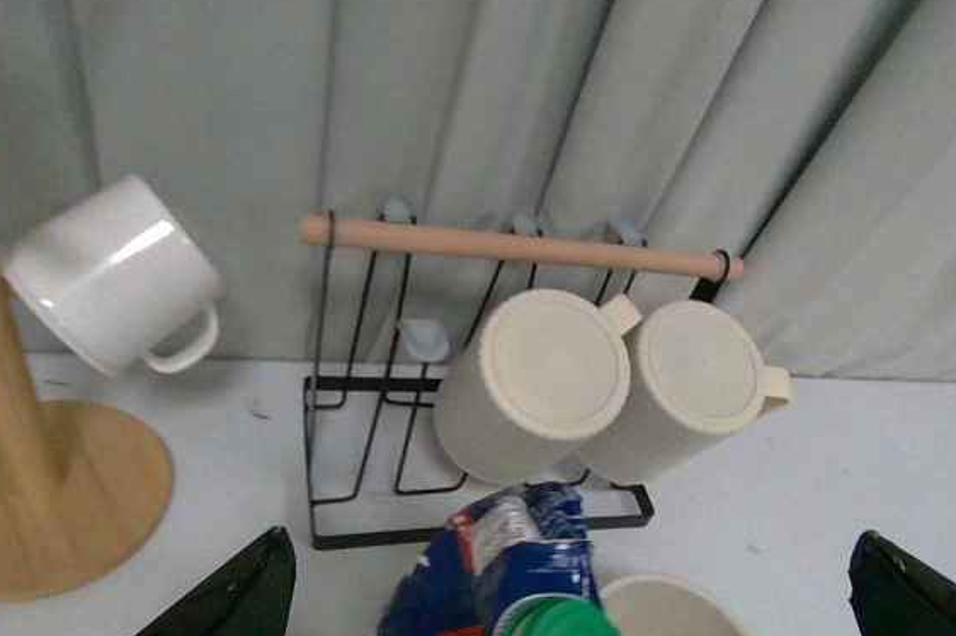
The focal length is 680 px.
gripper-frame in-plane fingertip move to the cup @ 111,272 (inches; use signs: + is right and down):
(-6.7, 1.1)
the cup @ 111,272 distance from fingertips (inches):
10.1
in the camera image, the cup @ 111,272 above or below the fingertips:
above
